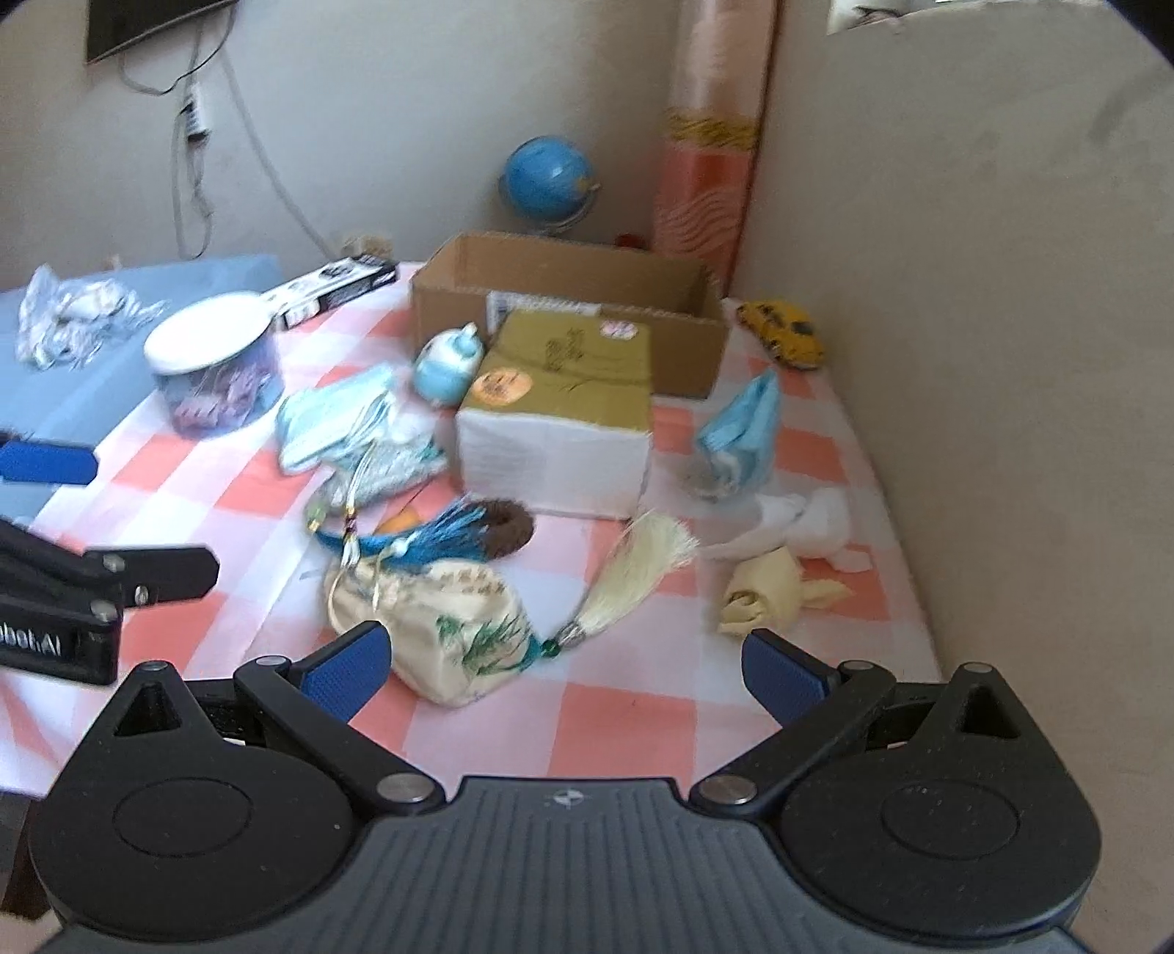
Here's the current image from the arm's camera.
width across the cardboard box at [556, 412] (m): 0.09
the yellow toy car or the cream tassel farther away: yellow toy car
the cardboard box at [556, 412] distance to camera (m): 0.26
